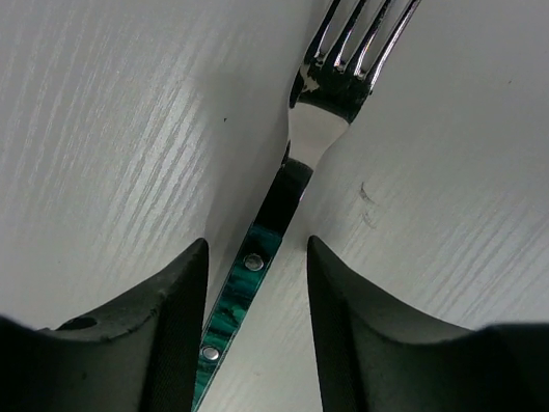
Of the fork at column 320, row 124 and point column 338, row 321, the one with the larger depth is the fork at column 320, row 124.
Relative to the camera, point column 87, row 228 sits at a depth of 6.0 inches.
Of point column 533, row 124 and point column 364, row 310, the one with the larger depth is point column 533, row 124.
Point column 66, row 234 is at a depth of 6.0 inches.
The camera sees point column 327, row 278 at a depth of 4.1 inches.
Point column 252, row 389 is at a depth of 7.2 inches.
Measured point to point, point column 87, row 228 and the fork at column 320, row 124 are 3.7 inches apart.
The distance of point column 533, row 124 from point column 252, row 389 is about 6.0 inches.
